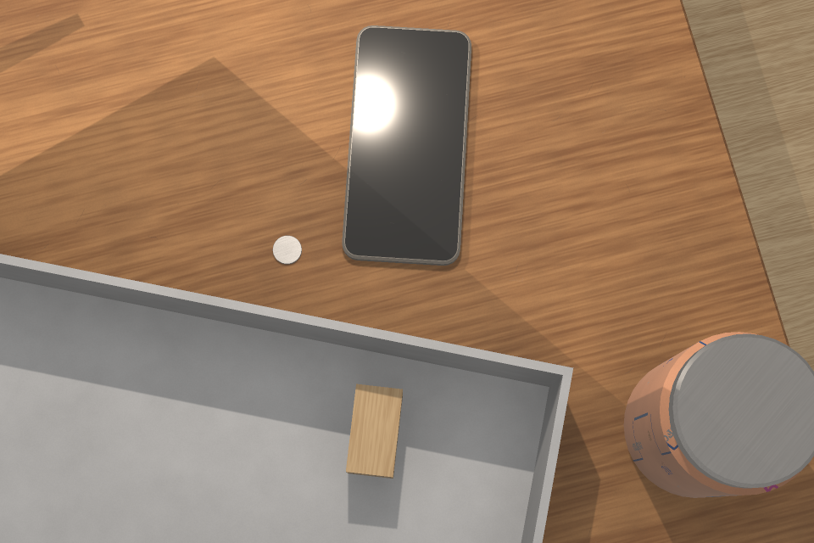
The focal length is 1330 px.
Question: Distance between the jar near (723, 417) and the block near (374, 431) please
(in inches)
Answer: 8.2 inches

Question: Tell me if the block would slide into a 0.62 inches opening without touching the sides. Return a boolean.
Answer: false

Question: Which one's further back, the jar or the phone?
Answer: the phone

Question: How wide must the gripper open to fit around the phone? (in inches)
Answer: 2.9 inches

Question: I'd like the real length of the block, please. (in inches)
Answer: 2.0 inches

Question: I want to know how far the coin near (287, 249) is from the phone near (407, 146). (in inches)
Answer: 4.0 inches

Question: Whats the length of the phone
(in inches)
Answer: 6.0 inches

